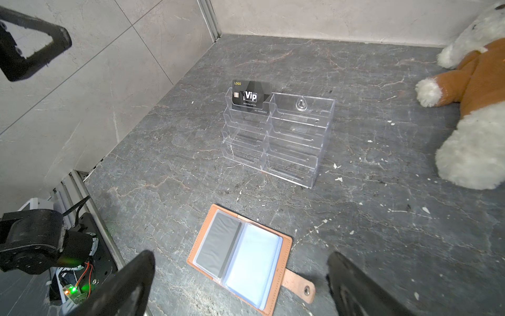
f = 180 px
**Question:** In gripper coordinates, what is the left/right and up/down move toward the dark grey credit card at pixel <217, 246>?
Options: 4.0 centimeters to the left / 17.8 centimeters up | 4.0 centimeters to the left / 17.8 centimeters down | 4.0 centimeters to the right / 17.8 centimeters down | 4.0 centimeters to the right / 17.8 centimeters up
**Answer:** 4.0 centimeters to the left / 17.8 centimeters down

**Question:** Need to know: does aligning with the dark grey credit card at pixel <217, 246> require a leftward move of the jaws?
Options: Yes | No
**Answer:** Yes

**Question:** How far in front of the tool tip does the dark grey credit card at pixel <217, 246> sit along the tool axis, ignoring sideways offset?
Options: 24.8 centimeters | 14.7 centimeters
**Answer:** 14.7 centimeters

